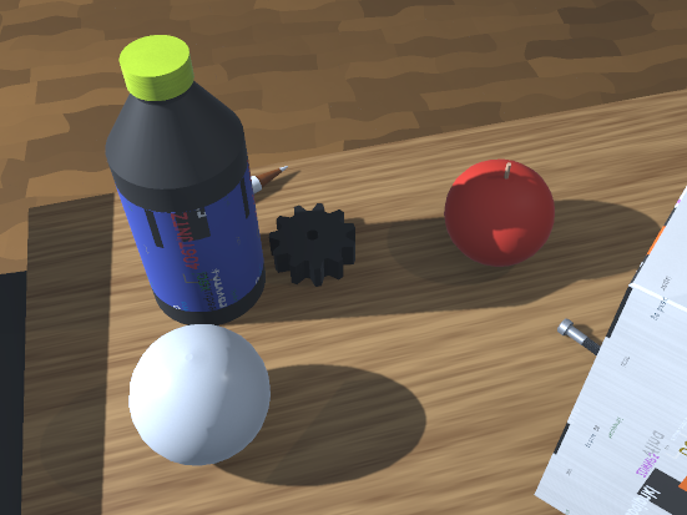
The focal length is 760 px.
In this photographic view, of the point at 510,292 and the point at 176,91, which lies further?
the point at 510,292

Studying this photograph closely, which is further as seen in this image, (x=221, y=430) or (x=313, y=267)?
(x=313, y=267)

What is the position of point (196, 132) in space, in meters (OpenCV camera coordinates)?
(-0.066, -0.056, 0.344)

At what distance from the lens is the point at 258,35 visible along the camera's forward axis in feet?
5.606

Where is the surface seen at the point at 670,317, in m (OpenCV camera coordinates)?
(0.102, 0.019, 0.237)

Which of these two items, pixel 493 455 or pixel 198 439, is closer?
pixel 198 439

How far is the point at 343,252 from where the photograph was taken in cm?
45.2

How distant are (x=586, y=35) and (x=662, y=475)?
5.150ft

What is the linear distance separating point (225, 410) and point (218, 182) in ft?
0.343

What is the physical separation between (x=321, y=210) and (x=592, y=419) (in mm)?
222

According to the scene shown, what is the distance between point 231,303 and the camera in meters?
0.425

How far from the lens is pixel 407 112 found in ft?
5.036

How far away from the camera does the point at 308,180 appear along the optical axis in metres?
0.507

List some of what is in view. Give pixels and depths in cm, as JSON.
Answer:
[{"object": "ball", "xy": [200, 394], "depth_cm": 33.8}, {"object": "gear", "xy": [313, 245], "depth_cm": 44.9}, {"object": "bolt", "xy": [577, 336], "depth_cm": 41.8}, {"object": "bottle", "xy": [186, 187], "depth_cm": 34.8}]

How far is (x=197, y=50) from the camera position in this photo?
66.01 inches

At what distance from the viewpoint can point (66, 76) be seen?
1.625m

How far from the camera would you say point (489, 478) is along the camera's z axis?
0.376 metres

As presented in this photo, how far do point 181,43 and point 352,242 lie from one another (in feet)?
0.533
